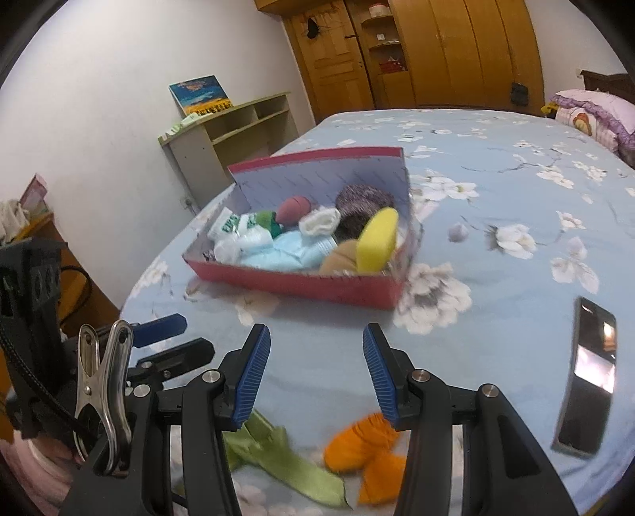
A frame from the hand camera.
[INFO] sensor-to-point at (176, 110) distance: 48.4 inches
[INFO] the red cardboard box at (301, 284)/the green ribbon at (286, 456) farther from lens: the red cardboard box
[INFO] the point at (358, 392) camera distance: 6.9 inches
[INFO] camera range to the point at (347, 232): 11.3 inches
[INFO] the point at (191, 171) distance from viewpoint: 52.9 inches
